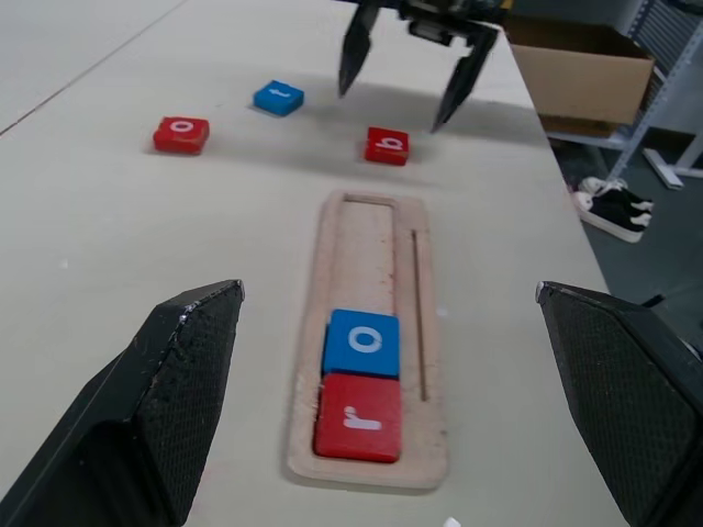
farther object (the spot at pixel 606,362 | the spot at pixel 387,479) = The spot at pixel 387,479.
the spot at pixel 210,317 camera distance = 8.4 cm.
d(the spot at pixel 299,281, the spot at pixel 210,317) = 13.3 cm.
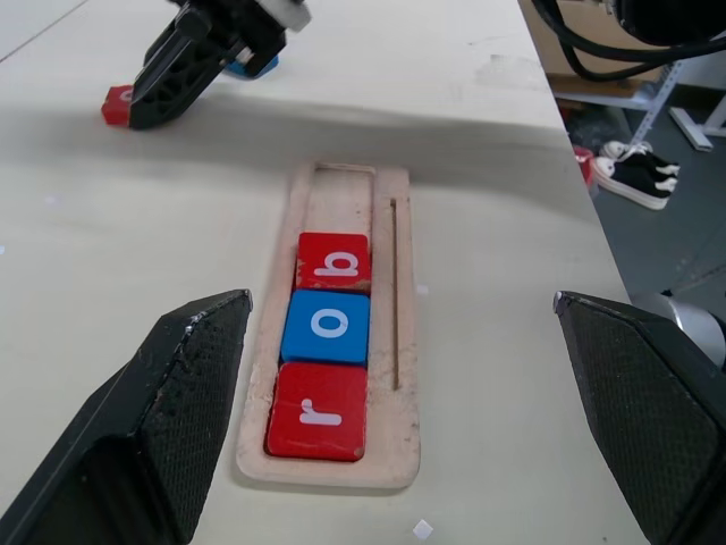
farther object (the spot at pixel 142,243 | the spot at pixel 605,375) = The spot at pixel 142,243.
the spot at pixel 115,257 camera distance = 19.7 cm.
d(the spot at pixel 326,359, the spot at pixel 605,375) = 9.7 cm.
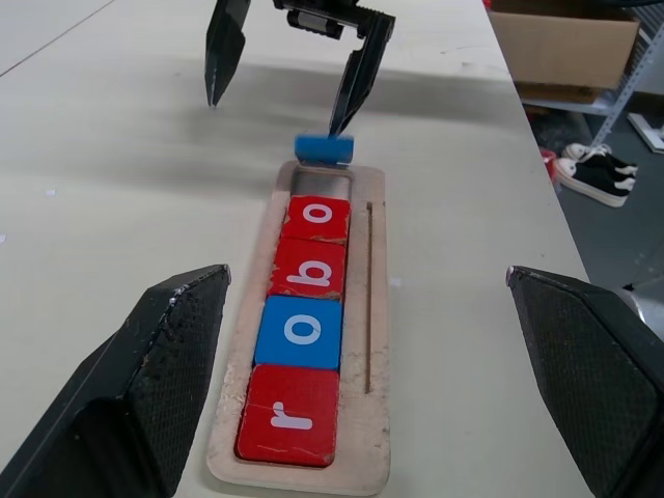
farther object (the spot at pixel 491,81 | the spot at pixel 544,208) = The spot at pixel 491,81.
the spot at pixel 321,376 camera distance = 14.4 cm.
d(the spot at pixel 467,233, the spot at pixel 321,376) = 11.1 cm.
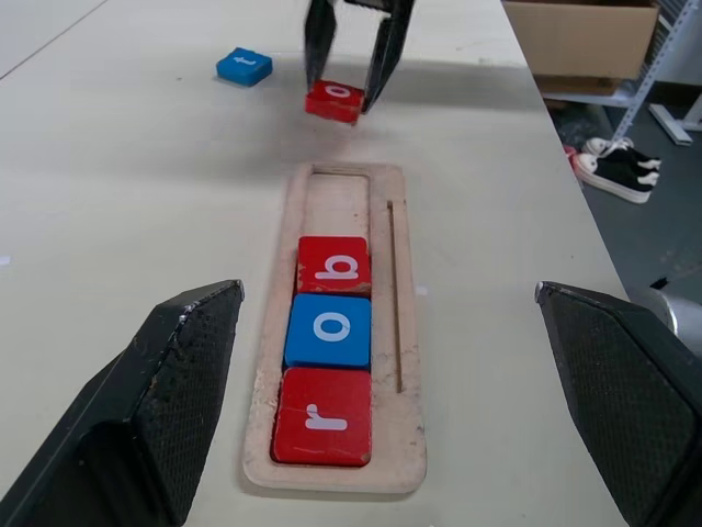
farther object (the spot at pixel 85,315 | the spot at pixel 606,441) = The spot at pixel 85,315.
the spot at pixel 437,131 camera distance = 27.5 cm.
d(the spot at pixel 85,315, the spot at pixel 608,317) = 18.3 cm.
